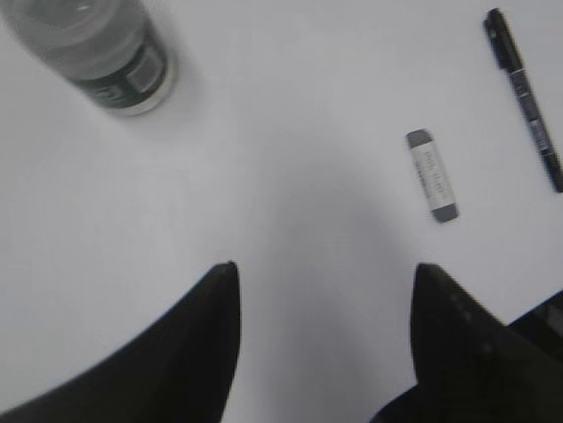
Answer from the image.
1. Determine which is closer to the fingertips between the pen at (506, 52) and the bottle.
the bottle
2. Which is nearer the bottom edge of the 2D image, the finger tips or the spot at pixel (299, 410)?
the spot at pixel (299, 410)
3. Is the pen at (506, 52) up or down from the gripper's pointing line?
up
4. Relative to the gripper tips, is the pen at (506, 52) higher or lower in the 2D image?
higher
